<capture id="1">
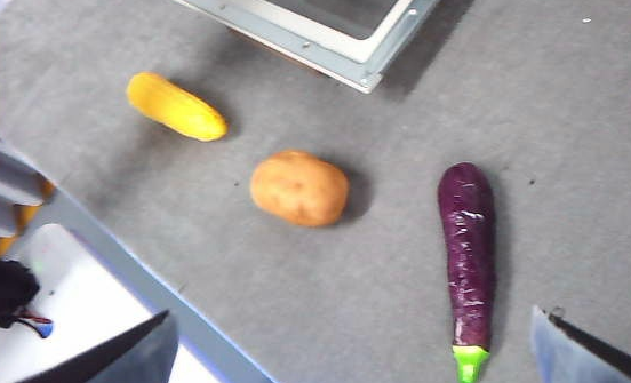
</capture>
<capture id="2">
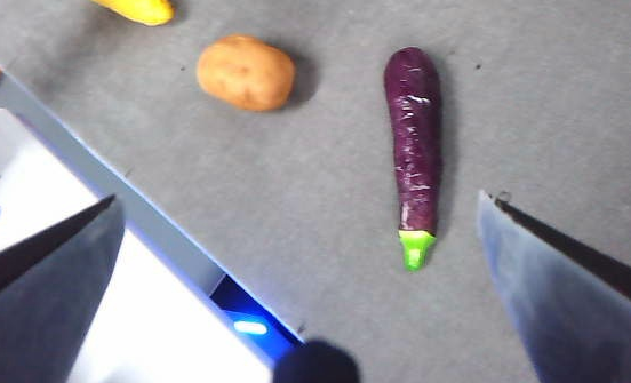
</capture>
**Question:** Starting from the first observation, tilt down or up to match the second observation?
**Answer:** down

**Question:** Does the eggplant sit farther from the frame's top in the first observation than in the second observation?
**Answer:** yes

